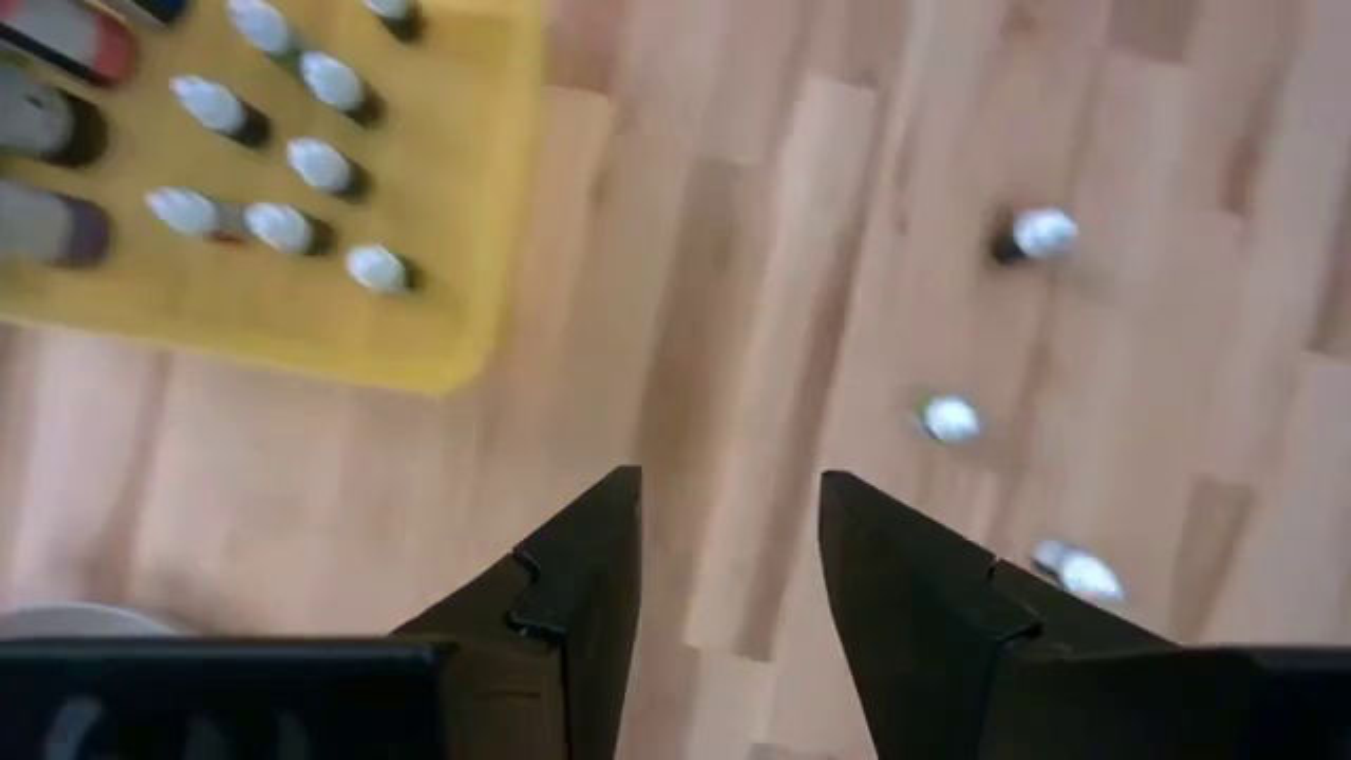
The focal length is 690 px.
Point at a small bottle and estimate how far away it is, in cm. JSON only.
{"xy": [207, 102], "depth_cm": 27.9}
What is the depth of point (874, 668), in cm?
8.4
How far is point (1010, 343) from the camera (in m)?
0.326
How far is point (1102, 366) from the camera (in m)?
0.327
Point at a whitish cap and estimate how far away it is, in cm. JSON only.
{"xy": [279, 224], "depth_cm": 27.9}
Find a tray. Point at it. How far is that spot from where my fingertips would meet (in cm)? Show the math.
Where the fingertips would meet: pixel (744, 505), depth ≈ 11.0 cm
Tray: pixel (241, 302), depth ≈ 31.9 cm
Ahead = object depth - fingertip depth = 31.9 - 11.0 = 20.9 cm
Right of the fingertips ≈ -21.7 cm
Down from the fingertips ≈ -5.8 cm
Distance = sqrt(ahead^2 + right^2 + down^2) = sqrt(20.9^2 + (-21.7)^2 + (-5.8)^2) = 30.7 cm
